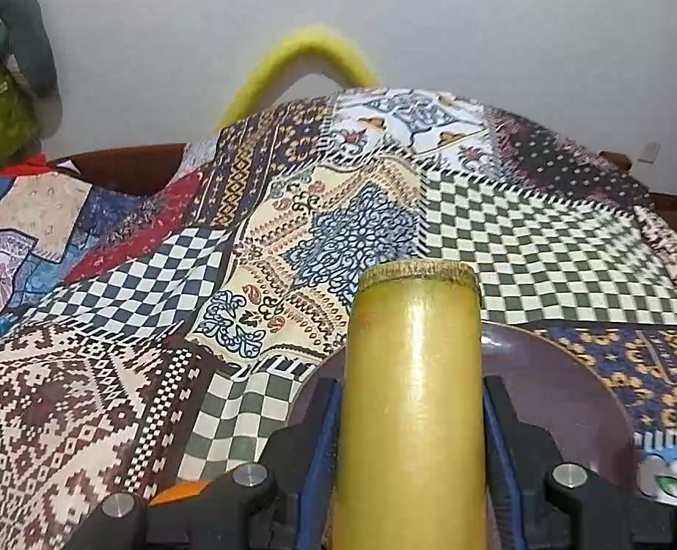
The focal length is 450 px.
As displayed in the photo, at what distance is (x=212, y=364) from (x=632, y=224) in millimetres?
465

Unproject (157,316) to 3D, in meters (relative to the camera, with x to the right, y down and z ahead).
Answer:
(-0.143, 0.032, 0.332)

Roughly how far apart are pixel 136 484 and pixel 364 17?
1.27 m

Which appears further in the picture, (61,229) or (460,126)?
(61,229)

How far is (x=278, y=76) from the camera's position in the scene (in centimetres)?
123.0

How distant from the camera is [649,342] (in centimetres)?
28.7

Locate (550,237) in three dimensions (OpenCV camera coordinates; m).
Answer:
(0.199, -0.036, 0.393)

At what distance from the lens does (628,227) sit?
436mm

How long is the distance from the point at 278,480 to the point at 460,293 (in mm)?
67

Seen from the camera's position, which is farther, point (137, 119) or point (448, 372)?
point (137, 119)

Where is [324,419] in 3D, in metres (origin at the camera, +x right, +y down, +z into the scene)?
(-0.004, 0.033, 0.102)

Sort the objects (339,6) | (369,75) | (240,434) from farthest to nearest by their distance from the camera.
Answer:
(369,75)
(339,6)
(240,434)

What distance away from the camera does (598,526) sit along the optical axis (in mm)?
56

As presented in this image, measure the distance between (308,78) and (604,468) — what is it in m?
1.27

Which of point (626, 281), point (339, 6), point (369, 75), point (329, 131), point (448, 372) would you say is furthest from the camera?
point (369, 75)

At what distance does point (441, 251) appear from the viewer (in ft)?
1.24

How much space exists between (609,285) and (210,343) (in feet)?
1.03

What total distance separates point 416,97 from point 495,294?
1.019 ft

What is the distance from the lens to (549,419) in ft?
0.77

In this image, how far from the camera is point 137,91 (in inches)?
49.59

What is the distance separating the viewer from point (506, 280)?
0.35m

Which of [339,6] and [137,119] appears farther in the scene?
[137,119]

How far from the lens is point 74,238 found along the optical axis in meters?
0.69
